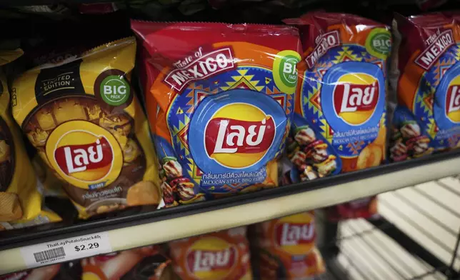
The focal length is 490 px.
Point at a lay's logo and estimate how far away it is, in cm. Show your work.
Location: (84, 154)
Edge pixels: (50, 135), (119, 173)
Apparent size = √((119 - 50)² + (173 - 135)²) = 79 px
Actual size ≈ 8.8 cm
Distance from the camera = focal length × actual size / apparent size = 490 × 8.8 / 79 = 54.6 cm
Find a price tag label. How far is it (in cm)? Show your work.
Location: (66, 249)
Edge pixels: (22, 257), (109, 241)
Apparent size = √((109 - 22)² + (257 - 241)²) = 88 px
Actual size ≈ 9.2 cm
Distance from the camera = focal length × actual size / apparent size = 490 × 9.2 / 88 = 51.2 cm
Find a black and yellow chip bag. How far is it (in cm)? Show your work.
Location: (91, 128)
Edge pixels: (61, 62), (126, 206)
Apparent size = √((126 - 61)² + (206 - 62)²) = 158 px
Actual size ≈ 17.6 cm
Distance from the camera = focal length × actual size / apparent size = 490 × 17.6 / 158 = 54.6 cm
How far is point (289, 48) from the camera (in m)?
0.553
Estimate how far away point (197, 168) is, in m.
0.552
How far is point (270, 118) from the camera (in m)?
0.556
